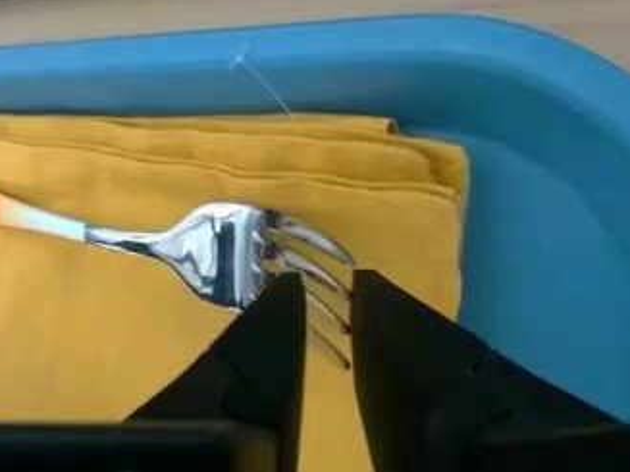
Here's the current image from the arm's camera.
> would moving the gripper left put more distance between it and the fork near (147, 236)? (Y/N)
N
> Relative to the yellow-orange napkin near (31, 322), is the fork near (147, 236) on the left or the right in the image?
Right
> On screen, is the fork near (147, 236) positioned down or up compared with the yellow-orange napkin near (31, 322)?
Up
